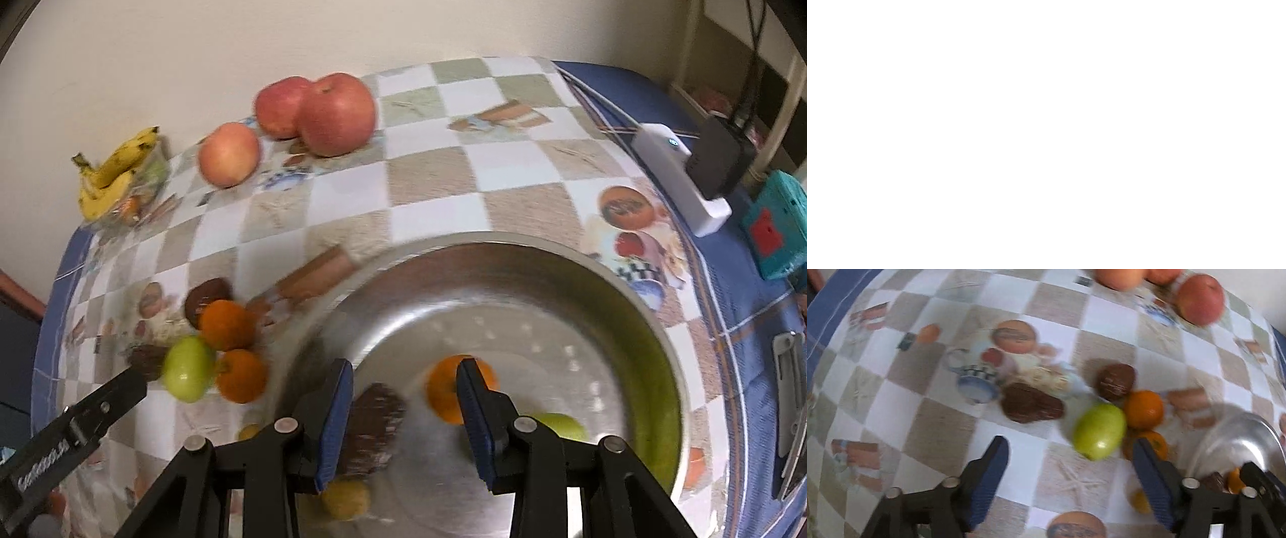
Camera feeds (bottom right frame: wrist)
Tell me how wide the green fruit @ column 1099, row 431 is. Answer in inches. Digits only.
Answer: 1.6
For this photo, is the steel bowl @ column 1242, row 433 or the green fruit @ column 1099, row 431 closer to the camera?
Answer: green fruit
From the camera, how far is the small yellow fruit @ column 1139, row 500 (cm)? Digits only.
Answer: 16.3
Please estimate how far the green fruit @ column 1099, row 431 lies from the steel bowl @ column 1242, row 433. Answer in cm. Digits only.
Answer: 20.3
